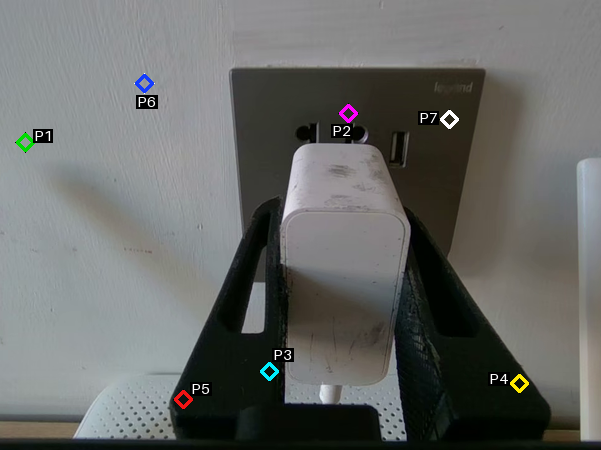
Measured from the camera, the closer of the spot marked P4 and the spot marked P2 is the spot marked P4.
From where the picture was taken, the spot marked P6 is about one hundred forty-six millimetres away.
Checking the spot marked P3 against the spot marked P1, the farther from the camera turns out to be the spot marked P1.
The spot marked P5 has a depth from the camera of sixty-six millimetres.
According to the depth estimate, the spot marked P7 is one hundred forty millimetres from the camera.
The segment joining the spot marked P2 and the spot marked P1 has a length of one hundred twenty-five millimetres.
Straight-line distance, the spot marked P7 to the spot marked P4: ninety-six millimetres.
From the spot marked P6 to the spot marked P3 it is one hundred eighteen millimetres.
